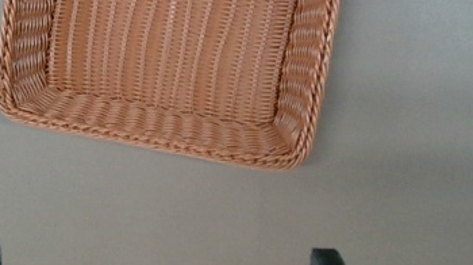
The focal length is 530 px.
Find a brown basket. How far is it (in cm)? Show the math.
Pixel: (162, 31)
Edges: (5, 2), (328, 60)
Span in the image = sqrt((328 - 5)^2 + (60 - 2)^2) = 328 px
Real span ≈ 34.6 cm
Depth = focal length * real span / span in the image = 530 * 34.6 / 328 = 55.9 cm
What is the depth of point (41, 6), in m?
0.59
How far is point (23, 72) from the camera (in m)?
0.59
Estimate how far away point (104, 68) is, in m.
0.61
